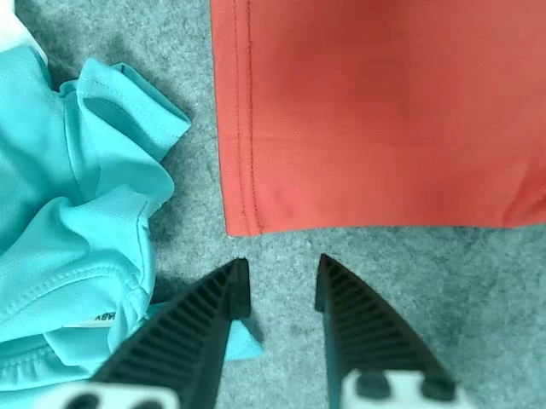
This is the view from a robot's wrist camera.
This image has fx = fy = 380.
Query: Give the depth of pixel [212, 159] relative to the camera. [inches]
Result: Somewhere near 8.4 inches.
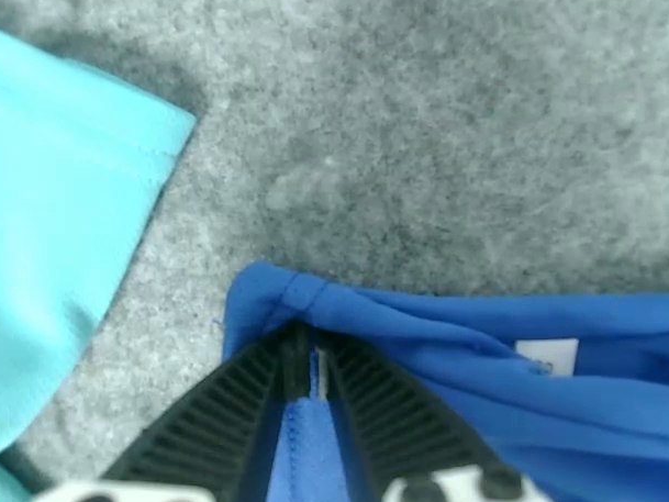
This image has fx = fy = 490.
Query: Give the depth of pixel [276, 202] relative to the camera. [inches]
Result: Somewhere near 4.7 inches.
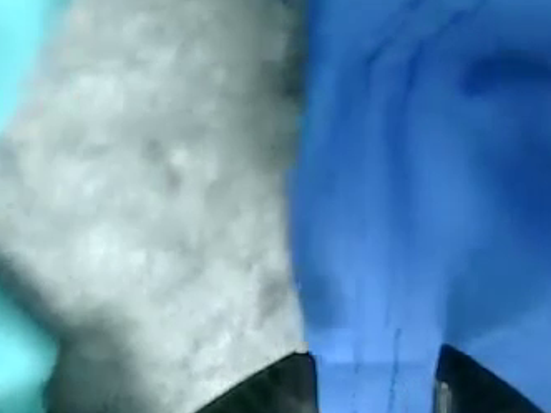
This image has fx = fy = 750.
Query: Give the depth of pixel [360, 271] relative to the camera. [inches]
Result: Somewhere near 4.9 inches.
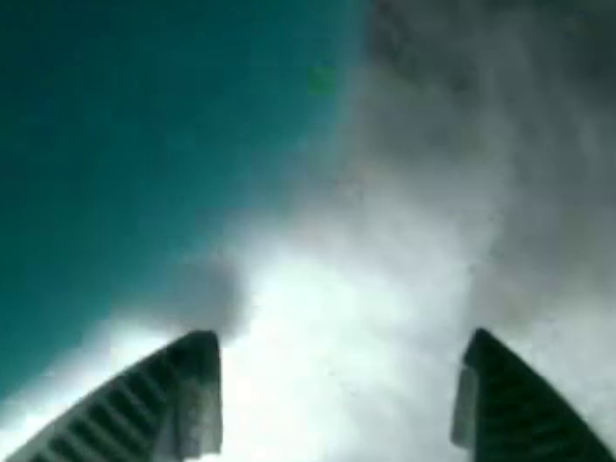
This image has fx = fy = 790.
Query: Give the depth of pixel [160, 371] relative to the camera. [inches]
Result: Somewhere near 4.6 inches.
